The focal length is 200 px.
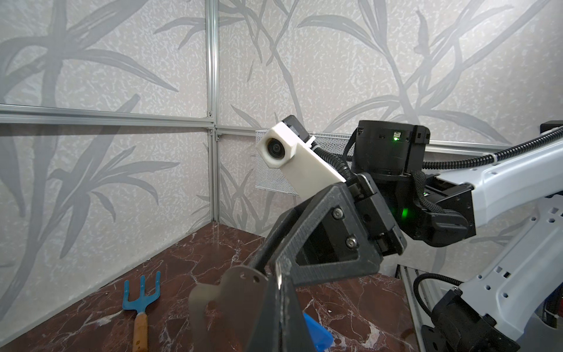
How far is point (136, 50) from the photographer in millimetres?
533

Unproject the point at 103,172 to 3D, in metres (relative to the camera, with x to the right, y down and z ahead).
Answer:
(-0.452, -0.005, 0.506)

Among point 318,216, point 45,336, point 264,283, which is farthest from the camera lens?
point 45,336

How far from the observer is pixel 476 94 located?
495mm

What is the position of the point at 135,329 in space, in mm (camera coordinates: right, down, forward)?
(-277, 277, 377)

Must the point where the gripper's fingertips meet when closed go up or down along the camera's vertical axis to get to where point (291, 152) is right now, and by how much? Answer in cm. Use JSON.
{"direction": "up", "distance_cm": 7.0}

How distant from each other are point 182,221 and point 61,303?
0.343 meters

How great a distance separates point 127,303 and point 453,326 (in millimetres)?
629

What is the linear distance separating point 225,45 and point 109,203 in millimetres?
624

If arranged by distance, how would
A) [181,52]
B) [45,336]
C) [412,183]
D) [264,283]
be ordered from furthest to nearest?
[181,52] > [45,336] > [412,183] > [264,283]

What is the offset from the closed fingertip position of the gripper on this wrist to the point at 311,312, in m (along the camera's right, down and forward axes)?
(0.073, 0.249, 0.364)

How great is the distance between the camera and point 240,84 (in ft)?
2.464

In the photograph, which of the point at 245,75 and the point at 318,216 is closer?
the point at 318,216

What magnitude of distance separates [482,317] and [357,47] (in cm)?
62.4

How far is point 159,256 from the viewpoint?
60.9 cm

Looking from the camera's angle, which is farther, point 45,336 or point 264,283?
point 45,336

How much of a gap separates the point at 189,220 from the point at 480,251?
0.947 meters

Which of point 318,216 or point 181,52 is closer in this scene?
point 318,216

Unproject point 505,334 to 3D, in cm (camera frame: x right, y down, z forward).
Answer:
(30.9, 20.5, 27.1)

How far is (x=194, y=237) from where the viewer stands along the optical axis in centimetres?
71.9

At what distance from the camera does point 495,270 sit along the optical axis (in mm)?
298

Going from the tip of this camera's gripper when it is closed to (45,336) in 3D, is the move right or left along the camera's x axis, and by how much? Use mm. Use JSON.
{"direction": "left", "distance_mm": 446}

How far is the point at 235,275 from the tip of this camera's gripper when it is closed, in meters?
0.031

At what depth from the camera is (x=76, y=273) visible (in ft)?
1.559

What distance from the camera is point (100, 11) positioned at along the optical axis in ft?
1.490

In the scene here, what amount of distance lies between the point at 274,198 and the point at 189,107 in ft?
1.446

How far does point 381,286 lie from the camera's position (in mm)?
550
